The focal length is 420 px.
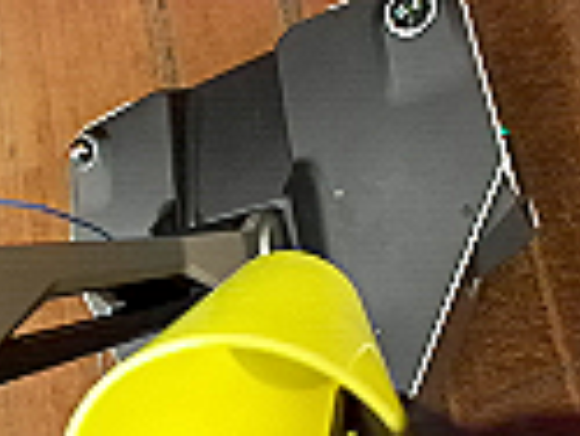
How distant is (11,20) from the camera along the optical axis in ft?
4.161

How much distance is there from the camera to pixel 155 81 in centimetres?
99.8

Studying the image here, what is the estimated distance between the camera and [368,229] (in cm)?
44.6

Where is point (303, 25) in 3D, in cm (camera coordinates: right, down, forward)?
(1.7, -23.7, 51.3)

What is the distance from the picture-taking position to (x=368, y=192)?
1.483 ft

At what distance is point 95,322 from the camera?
326 millimetres

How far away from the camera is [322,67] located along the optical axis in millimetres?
495

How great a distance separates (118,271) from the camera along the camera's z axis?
1.213ft

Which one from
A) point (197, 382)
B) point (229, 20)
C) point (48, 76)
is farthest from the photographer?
point (48, 76)

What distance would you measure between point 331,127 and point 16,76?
1.189 meters

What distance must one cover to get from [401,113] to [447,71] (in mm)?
62

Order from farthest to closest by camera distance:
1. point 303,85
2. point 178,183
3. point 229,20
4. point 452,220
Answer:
1. point 229,20
2. point 178,183
3. point 303,85
4. point 452,220

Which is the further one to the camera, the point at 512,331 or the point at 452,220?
the point at 512,331

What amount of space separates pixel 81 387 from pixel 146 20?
3.134ft

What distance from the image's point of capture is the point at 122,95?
1.048m

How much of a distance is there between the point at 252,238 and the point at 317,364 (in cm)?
35.2

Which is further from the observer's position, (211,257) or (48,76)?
(48,76)

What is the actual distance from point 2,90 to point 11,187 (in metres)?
0.300

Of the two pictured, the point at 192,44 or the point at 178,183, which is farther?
the point at 192,44

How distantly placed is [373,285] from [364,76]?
232 millimetres

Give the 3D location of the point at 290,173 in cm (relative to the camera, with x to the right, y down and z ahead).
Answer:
(0.0, -5.4, 50.9)

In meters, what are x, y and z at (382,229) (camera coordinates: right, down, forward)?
(0.098, 0.012, 0.438)

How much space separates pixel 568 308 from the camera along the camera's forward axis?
2.052 ft
